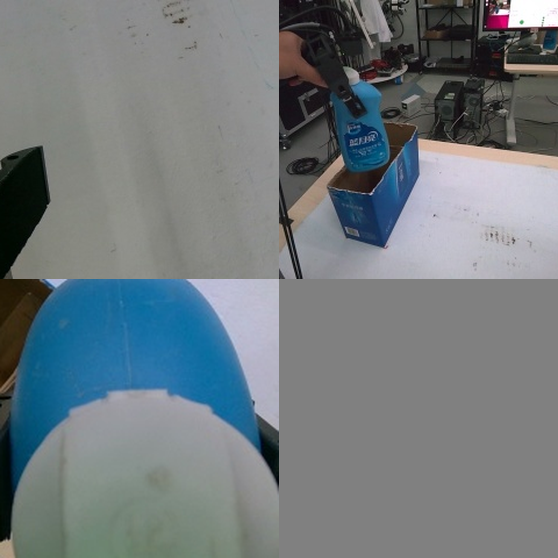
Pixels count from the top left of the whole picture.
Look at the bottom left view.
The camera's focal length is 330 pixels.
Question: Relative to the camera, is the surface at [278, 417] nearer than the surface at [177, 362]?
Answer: No.

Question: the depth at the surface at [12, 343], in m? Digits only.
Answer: 0.390

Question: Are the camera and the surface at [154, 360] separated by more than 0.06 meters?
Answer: Yes.

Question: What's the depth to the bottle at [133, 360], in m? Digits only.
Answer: 0.075

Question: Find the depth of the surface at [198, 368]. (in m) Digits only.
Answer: 0.080

